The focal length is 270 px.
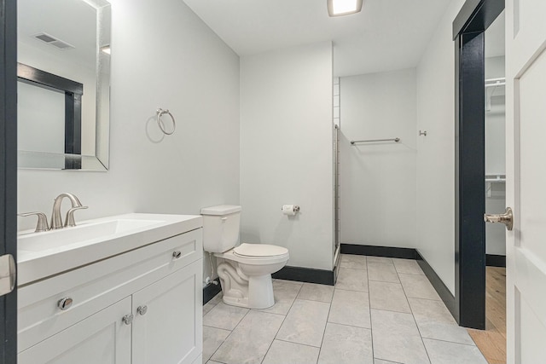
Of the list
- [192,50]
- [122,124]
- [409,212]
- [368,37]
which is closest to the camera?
[122,124]

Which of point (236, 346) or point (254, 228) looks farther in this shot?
point (254, 228)

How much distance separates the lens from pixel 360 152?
353 centimetres

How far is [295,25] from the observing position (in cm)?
231

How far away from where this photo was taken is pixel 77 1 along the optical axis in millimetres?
1296

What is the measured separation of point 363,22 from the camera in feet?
7.53

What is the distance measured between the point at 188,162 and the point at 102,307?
1.32 m

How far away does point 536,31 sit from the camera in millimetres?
635

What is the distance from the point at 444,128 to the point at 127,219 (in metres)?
2.33

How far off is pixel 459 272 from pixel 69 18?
2.67 metres

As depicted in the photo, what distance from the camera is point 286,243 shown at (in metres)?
2.74

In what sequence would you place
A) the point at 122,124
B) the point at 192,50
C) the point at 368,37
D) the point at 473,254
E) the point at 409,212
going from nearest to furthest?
the point at 122,124, the point at 473,254, the point at 192,50, the point at 368,37, the point at 409,212

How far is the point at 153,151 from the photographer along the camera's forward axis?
171 cm

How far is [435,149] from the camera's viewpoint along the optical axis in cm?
241

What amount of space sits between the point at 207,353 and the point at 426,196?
245cm

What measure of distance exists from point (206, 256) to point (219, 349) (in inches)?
32.7

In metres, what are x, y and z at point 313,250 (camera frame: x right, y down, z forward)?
(0.40, 0.67, 2.64)

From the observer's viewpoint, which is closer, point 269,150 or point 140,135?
point 140,135

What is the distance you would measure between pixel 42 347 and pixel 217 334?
125 centimetres

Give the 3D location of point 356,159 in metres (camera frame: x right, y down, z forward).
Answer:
(1.10, -0.29, 3.55)

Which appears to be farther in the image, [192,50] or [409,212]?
[409,212]

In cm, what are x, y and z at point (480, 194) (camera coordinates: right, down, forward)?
(136, 8, 176)

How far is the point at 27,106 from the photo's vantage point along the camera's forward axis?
110cm
